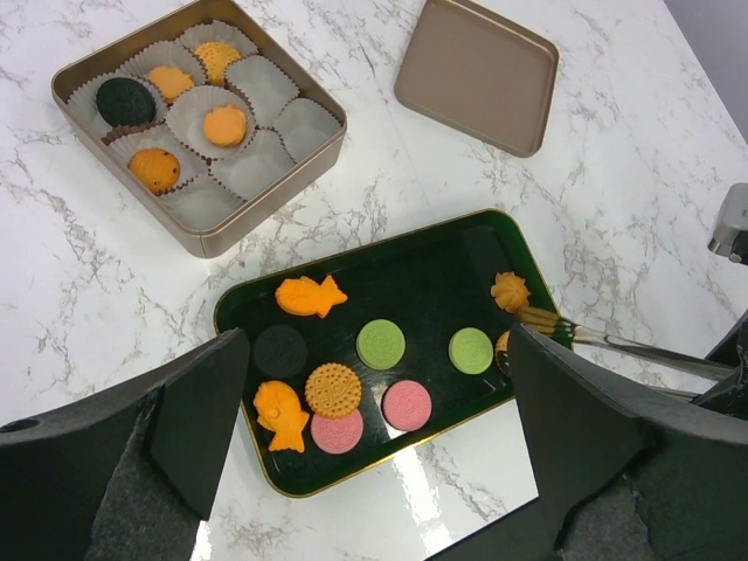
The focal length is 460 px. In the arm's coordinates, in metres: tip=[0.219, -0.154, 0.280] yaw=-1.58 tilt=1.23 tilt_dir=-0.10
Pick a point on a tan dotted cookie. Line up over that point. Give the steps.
Tan dotted cookie: at (333, 385)
Spot straight below the gripper: (304, 401)
Gap right in the image ≈ 0.024 m
Gap up in the image ≈ 0.014 m
Image right, in the arm's axes = (cos(yaw), sin(yaw)) = (cos(-1.58), sin(-1.58)) = (-0.009, -1.000)
Image up, in the arm's axes = (-sin(yaw), cos(yaw)) = (1.000, -0.009)
Move = gap right · image right + gap up · image up = 0.024 · (-0.009, -1.000) + 0.014 · (1.000, -0.009) = (0.014, -0.024) m
Goal = tip + move = (0.219, -0.154) + (0.014, -0.024) = (0.233, -0.178) m
Distance to move = √(0.014² + (-0.024)²) = 0.028 m
Lined up to begin with (within 0.02 m)? 0.028 ≥ 0.02, so no
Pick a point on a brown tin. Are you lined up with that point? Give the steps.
Brown tin: at (206, 244)
Spot straight below the gripper: (304, 401)
Gap right in the image ≈ -0.089 m
Gap up in the image ≈ 0.122 m
Image right, in the arm's axes = (cos(yaw), sin(yaw)) = (cos(-1.58), sin(-1.58)) = (-0.009, -1.000)
Image up, in the arm's axes = (-sin(yaw), cos(yaw)) = (1.000, -0.009)
Move = gap right · image right + gap up · image up = -0.089 · (-0.009, -1.000) + 0.122 · (1.000, -0.009) = (0.123, 0.088) m
Goal = tip + move = (0.219, -0.154) + (0.123, 0.088) = (0.342, -0.066) m
Distance to move = √(0.123² + 0.088²) = 0.151 m
Lined up (within 0.02 m)? 0.151 ≥ 0.02, so no
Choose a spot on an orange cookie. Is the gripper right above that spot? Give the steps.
Orange cookie: at (170, 78)
Spot straight below the gripper: (304, 401)
Gap right in the image ≈ -0.143 m
Gap up in the image ≈ 0.290 m
Image right, in the arm's axes = (cos(yaw), sin(yaw)) = (cos(-1.58), sin(-1.58)) = (-0.009, -1.000)
Image up, in the arm's axes = (-sin(yaw), cos(yaw)) = (1.000, -0.009)
Move = gap right · image right + gap up · image up = -0.143 · (-0.009, -1.000) + 0.290 · (1.000, -0.009) = (0.291, 0.140) m
Goal = tip + move = (0.219, -0.154) + (0.291, 0.140) = (0.510, -0.014) m
Distance to move = √(0.291² + 0.140²) = 0.323 m
Lined up (within 0.02 m)? 0.323 ≥ 0.02, so no
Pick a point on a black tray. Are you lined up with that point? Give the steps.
Black tray: at (424, 279)
Spot straight below the gripper: (304, 401)
Gap right in the image ≈ 0.113 m
Gap up in the image ≈ 0.120 m
Image right, in the arm's axes = (cos(yaw), sin(yaw)) = (cos(-1.58), sin(-1.58)) = (-0.009, -1.000)
Image up, in the arm's axes = (-sin(yaw), cos(yaw)) = (1.000, -0.009)
Move = gap right · image right + gap up · image up = 0.113 · (-0.009, -1.000) + 0.120 · (1.000, -0.009) = (0.119, -0.114) m
Goal = tip + move = (0.219, -0.154) + (0.119, -0.114) = (0.338, -0.268) m
Distance to move = √(0.119² + (-0.114)²) = 0.165 m
Lined up (within 0.02 m)? 0.165 ≥ 0.02, so no
